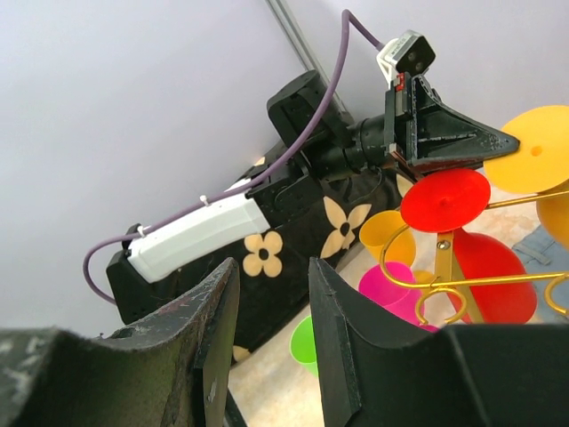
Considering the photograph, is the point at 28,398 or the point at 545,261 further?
the point at 545,261

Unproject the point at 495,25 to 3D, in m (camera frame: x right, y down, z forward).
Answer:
(0.324, -0.293, 0.529)

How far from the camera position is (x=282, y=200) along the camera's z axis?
1.319 feet

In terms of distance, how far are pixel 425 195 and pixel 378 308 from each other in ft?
0.842

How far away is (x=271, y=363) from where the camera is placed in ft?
2.403

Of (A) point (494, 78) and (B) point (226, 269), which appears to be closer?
(B) point (226, 269)

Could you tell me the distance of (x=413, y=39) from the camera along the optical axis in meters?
0.354

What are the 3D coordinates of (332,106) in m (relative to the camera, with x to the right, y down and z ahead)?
(0.051, -0.116, 0.366)

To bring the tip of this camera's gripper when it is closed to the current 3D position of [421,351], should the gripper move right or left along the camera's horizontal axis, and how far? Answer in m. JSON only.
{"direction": "right", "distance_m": 0.020}

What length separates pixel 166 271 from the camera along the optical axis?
1.511 feet

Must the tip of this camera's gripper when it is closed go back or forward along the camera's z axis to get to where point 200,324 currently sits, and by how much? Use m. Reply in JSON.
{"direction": "back", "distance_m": 0.068}

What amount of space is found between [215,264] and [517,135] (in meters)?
0.601

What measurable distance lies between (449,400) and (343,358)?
39 mm

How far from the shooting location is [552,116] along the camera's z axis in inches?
10.41

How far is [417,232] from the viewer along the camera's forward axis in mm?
773

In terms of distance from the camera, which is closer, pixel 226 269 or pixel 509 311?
pixel 226 269

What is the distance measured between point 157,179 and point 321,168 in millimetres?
545

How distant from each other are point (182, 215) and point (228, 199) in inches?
2.65

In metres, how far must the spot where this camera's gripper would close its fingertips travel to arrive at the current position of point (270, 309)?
0.650

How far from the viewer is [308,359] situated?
0.508 metres

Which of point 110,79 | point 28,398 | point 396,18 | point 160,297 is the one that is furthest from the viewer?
point 110,79

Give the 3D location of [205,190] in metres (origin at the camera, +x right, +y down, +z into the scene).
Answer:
(-0.200, -0.065, 0.888)

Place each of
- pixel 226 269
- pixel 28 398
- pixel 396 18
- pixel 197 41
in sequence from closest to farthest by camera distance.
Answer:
pixel 28 398 → pixel 226 269 → pixel 396 18 → pixel 197 41

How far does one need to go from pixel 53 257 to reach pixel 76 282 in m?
0.076

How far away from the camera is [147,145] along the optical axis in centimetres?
80.1

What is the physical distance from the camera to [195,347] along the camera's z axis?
0.070 metres

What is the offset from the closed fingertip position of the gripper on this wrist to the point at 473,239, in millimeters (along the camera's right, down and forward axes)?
(184, 2, 182)
